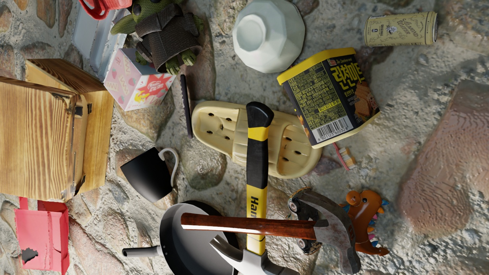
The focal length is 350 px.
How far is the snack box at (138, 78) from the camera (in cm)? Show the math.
Edge pixels: (110, 66), (161, 101)
True size ≈ 12.2 cm
Size in the image = √((161 - 110)² + (101 - 66)²) = 62 px
Distance from the camera = focal length × true size / size in the image = 350 × 12.2 / 62 = 68.9 cm
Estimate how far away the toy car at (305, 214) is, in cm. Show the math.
Edge pixels: (295, 191), (314, 252)
True size ≈ 10.5 cm
Size in the image = √((314 - 295)² + (252 - 191)²) = 64 px
Distance from the camera = focal length × true size / size in the image = 350 × 10.5 / 64 = 57.4 cm
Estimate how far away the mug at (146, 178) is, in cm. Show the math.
Edge pixels: (130, 184), (178, 155)
True size ≈ 11.9 cm
Size in the image = √((178 - 130)² + (184 - 155)²) = 56 px
Distance from the camera = focal length × true size / size in the image = 350 × 11.9 / 56 = 74.4 cm
